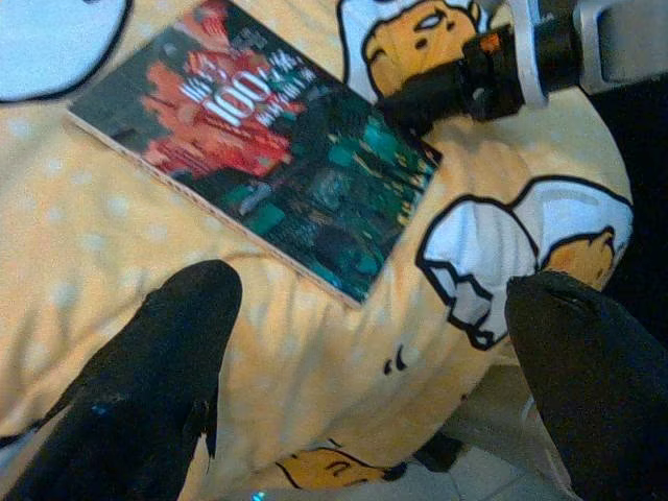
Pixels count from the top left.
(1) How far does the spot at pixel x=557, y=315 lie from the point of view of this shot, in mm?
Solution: 83 mm, roughly.
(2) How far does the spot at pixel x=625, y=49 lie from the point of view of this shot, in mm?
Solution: 232 mm, roughly.
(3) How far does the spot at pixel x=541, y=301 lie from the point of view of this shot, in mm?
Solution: 89 mm, roughly.
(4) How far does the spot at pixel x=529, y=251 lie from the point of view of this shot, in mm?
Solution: 323 mm, roughly.
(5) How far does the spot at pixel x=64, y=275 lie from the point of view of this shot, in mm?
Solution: 203 mm, roughly.
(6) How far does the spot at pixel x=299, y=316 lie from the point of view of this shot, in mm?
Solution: 246 mm, roughly.
